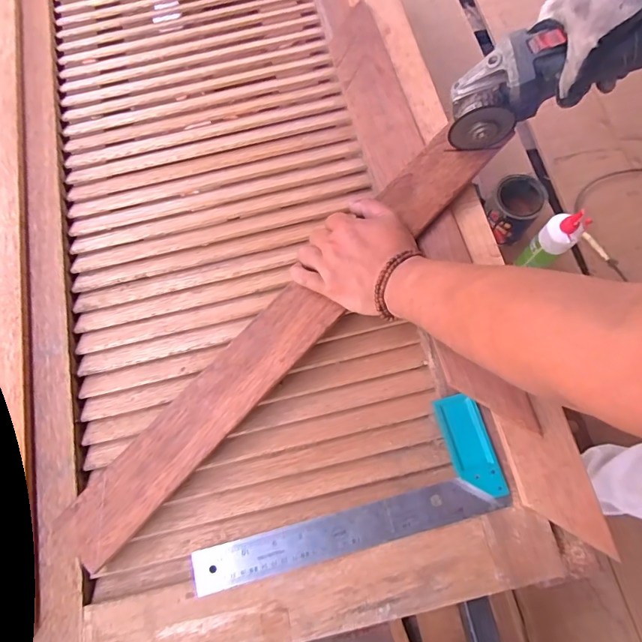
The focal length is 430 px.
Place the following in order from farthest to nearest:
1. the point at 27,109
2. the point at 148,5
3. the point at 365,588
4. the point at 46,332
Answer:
the point at 148,5
the point at 27,109
the point at 46,332
the point at 365,588

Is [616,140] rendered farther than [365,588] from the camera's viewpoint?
Yes

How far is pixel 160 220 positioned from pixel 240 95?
8.17 inches

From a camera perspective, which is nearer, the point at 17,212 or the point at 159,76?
the point at 17,212

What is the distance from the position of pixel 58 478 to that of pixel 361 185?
46.2cm

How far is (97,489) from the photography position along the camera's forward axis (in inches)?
16.28

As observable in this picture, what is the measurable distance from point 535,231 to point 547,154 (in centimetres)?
25.3

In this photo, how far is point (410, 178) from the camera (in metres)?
0.48

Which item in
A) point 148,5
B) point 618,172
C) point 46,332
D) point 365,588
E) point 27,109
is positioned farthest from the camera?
point 618,172

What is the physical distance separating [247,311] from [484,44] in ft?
4.22

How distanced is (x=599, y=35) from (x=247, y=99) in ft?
1.31

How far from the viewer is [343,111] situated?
1.868ft

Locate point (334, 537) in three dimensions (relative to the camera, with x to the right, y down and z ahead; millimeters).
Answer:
(13, 203, 405)

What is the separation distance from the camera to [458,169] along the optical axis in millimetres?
480

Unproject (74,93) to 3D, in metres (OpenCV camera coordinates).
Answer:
(-0.332, -0.307, 0.582)

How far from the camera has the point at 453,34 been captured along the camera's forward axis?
1.25m

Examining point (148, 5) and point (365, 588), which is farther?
point (148, 5)

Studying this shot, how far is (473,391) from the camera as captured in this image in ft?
1.39

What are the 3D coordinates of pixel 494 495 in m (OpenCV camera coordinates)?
(0.162, 0.163, 0.404)

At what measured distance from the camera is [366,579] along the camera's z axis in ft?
1.30

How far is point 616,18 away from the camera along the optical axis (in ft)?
1.19

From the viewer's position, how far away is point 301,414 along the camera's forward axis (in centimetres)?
45.5

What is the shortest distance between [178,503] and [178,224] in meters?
0.32
